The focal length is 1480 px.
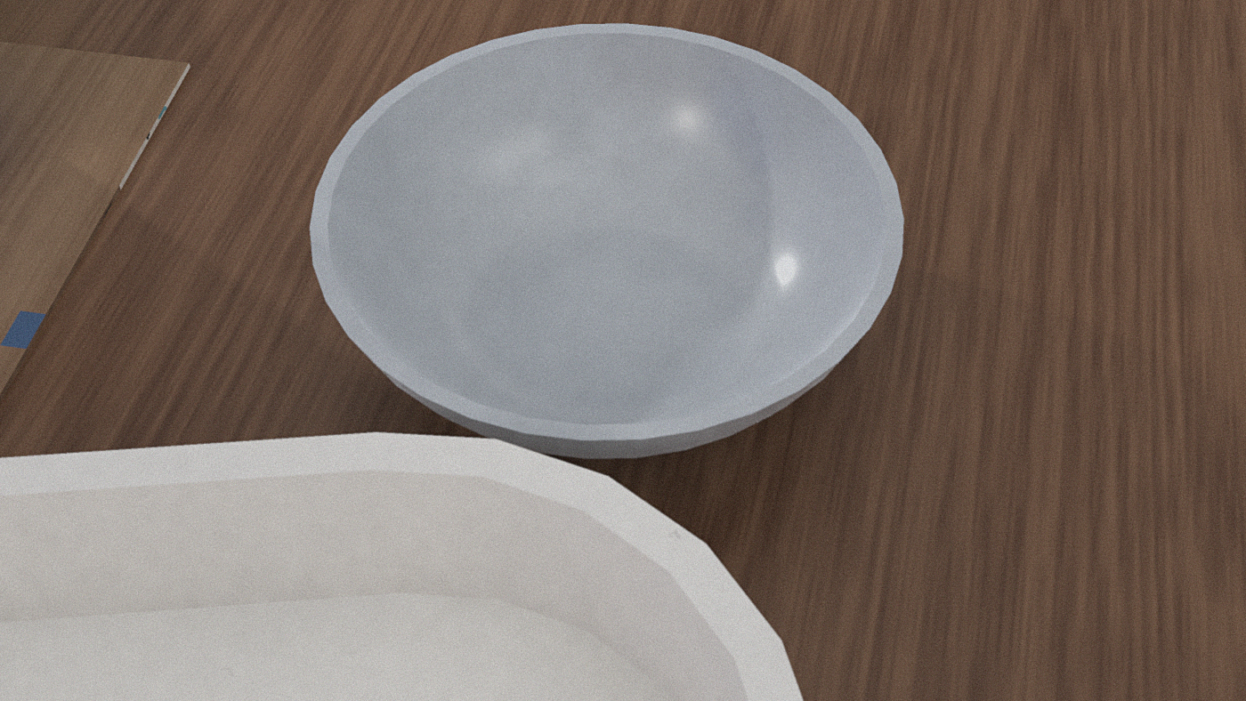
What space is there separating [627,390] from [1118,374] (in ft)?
0.296

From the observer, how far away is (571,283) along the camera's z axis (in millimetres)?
279

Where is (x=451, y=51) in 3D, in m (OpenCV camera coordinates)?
(-0.038, -0.067, 0.331)

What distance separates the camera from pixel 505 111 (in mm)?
288

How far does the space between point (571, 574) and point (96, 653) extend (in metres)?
0.076

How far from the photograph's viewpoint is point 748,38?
1.096 ft

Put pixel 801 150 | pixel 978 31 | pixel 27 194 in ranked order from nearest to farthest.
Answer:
pixel 801 150
pixel 27 194
pixel 978 31

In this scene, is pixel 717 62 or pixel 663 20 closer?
pixel 717 62

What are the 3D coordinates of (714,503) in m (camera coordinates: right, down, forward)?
(0.016, 0.026, 0.252)

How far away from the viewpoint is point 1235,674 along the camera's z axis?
231mm

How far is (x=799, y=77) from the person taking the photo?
27.7 cm

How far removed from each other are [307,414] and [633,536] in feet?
0.281

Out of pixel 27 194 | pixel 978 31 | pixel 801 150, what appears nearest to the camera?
pixel 801 150

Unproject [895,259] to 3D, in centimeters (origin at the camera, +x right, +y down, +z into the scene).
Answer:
(4.6, -1.5, 24.7)

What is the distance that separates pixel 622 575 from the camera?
0.210 m

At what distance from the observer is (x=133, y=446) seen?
0.260 meters

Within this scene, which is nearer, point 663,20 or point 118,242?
point 118,242

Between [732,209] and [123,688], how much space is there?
140mm

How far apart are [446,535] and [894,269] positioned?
86 mm

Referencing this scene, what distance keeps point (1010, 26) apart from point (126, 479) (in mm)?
224

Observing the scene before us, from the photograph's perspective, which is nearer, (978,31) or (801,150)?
(801,150)

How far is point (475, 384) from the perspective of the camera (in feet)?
0.852

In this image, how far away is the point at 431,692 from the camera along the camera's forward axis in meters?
0.224
